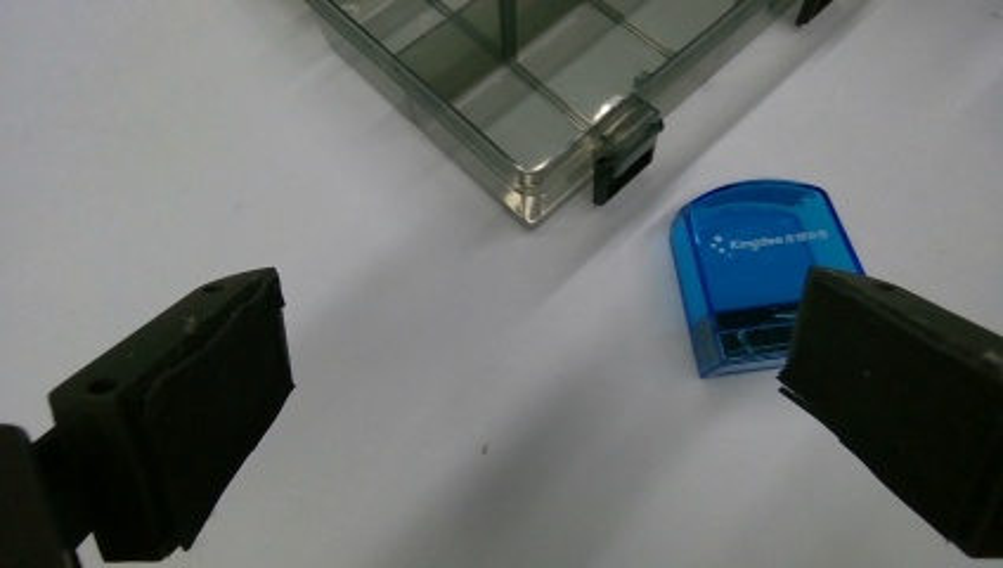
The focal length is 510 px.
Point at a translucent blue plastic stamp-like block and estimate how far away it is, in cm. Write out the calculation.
Location: (758, 230)
Edge pixels: (683, 290), (854, 254)
Size in the image = sqrt((854 - 683)**2 + (290 - 254)**2) = 175 px
Real size ~ 5.2 cm
Distance = focal length * real size / size in the image = 510 * 5.2 / 175 = 15.2 cm
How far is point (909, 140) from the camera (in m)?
0.190
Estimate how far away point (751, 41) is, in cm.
20.5
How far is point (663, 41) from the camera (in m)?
0.209
